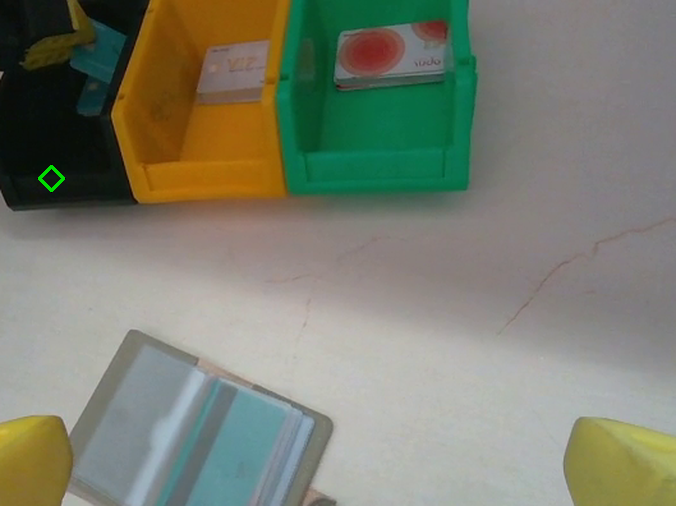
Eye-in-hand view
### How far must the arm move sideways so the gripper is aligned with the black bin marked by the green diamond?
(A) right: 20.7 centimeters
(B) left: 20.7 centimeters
(B)

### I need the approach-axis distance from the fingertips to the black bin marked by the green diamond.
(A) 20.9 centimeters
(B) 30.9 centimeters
(B)

